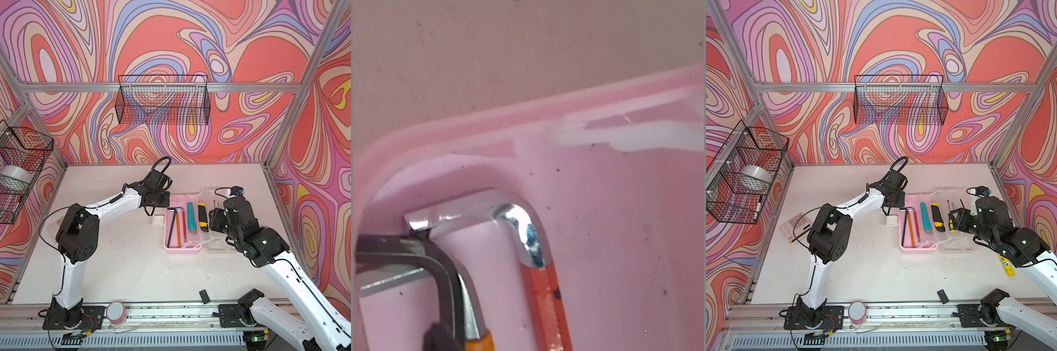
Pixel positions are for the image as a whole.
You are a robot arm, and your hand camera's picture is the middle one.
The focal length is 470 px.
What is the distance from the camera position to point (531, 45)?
0.198 m

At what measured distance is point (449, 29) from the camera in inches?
7.01

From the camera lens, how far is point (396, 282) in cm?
17.0

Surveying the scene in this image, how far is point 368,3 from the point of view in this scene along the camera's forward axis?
160mm

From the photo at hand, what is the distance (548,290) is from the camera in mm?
203

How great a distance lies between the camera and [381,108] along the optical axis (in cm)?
16.6

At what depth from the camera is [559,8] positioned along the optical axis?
0.671 ft

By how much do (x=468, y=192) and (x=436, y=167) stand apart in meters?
0.015

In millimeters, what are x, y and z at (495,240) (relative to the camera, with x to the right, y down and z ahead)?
(-14, 23, 193)

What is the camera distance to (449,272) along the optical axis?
17.7cm

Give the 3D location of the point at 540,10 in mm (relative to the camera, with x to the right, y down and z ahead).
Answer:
(5, -62, 200)

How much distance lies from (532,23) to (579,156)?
0.054 meters

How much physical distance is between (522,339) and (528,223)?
0.041 meters
